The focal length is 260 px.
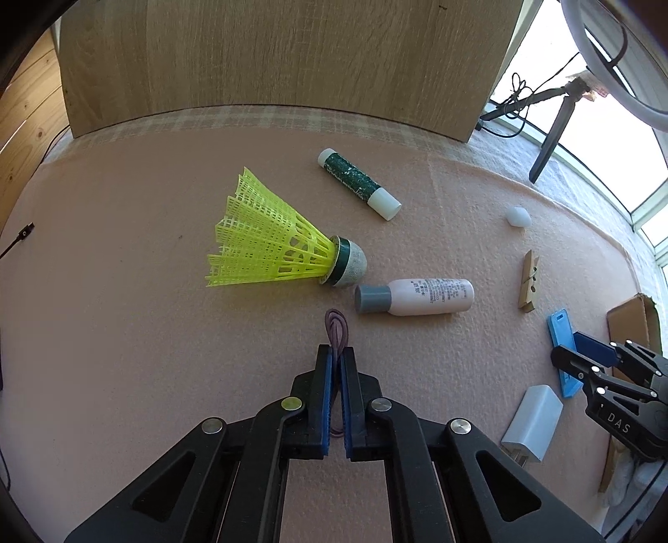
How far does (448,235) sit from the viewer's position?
0.178m

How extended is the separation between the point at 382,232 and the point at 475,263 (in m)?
0.076

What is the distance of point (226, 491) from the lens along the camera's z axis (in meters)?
0.047

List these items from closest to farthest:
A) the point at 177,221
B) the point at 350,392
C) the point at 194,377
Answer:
the point at 350,392 < the point at 194,377 < the point at 177,221

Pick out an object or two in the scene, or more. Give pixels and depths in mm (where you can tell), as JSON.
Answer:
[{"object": "pink felt mat", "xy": [125, 333], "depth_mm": 114}, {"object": "purple hair tie", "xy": [337, 330]}]

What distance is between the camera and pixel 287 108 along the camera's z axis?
0.713 ft

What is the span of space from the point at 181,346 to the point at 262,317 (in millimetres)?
49

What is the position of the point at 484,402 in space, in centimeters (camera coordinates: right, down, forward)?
(9.5, 7.5, 13.2)

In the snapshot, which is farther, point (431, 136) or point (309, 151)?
point (431, 136)

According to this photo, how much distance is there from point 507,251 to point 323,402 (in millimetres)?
199

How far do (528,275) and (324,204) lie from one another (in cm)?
17.3

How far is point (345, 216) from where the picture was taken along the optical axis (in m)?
0.168

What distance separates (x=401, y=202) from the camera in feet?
0.598

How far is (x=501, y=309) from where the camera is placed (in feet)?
0.527

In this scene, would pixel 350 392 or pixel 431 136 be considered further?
pixel 431 136

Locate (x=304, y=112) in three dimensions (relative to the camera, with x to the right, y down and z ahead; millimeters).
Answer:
(-31, -175, 217)

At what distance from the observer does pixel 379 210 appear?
0.167 metres

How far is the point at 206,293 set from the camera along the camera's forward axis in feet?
0.437
